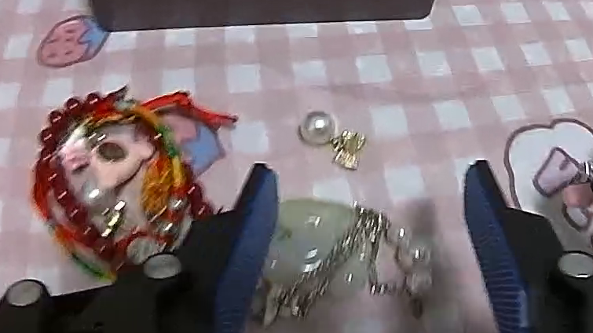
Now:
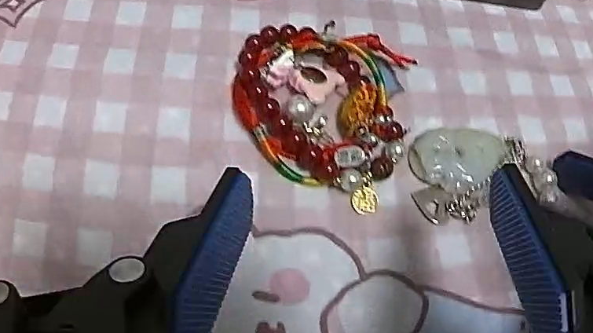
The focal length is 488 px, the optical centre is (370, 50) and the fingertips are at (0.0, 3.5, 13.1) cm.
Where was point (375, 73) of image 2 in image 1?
[167, 145]
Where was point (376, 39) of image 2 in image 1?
[185, 97]
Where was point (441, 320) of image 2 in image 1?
out of view
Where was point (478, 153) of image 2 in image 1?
[310, 232]
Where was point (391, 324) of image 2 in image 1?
out of view
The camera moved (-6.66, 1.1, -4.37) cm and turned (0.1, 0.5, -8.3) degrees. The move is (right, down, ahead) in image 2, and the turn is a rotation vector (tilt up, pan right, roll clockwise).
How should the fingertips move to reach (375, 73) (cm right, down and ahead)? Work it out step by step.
Same point in image 1: (167, 145)
Lens distortion: noticeable, but triangulation still works here
With the camera's turn undone = (167, 145) rotated by (-0.1, -0.5, 8.3) degrees = (150, 116)
Shift in x = 150 − 375 = -225 px
Pixels from centre = 150 − 370 = -220 px
Depth = (focal length × move right − pixels from centre × move ahead) / shift = (488 × (-6.66) − (-220) × (-4.37)) / (-225) = (-3250.08 − 961.4) / (-225) = -4211.48 / (-225) = 18.7 cm
Right of the camera = (x − centre x) × depth / focal length = (375 − 370) × 18.7 / 488 = 0.2 cm
Down from the camera = (y − centre y) × depth / focal length = (73 − 50) × 18.7 / 488 = 0.9 cm
Offset = (right, down, depth) − fingertips = (0.2, 0.9, 18.7) − (0.0, 3.5, 13.1) = (0.2, -2.6, 5.6) cm
Would closing now pinch that exact spot? no
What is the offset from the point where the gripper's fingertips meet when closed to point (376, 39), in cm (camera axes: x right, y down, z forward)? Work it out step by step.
Same point in image 1: (185, 97)
Lens distortion: small
With the camera's turn undone = (185, 97) rotated by (-0.1, -0.5, 8.3) degrees = (175, 70)
Shift in x = 175 − 376 = -201 px
Pixels from centre = 175 − 370 = -195 px
Depth = (focal length × move right − pixels from centre × move ahead) / shift = (488 × (-6.66) − (-195) × (-4.37)) / (-201) = (-3250.08 − 852.15) / (-201) = -4102.23 / (-201) = 20.4 cm
Right of the camera = (x − centre x) × depth / focal length = (376 − 370) × 20.4 / 488 = 0.3 cm
Down from the camera = (y − centre y) × depth / focal length = (39 − 50) × 20.4 / 488 = -0.5 cm
Offset = (right, down, depth) − fingertips = (0.3, -0.5, 20.4) − (0.0, 3.5, 13.1) = (0.3, -4.0, 7.3) cm
Would closing now pinch that exact spot? no
